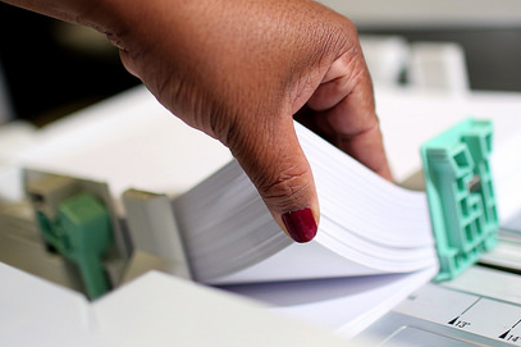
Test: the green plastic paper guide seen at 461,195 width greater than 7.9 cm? No.
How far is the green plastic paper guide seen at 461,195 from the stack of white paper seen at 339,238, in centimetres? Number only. 8.7
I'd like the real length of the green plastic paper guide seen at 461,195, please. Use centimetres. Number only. 9.0
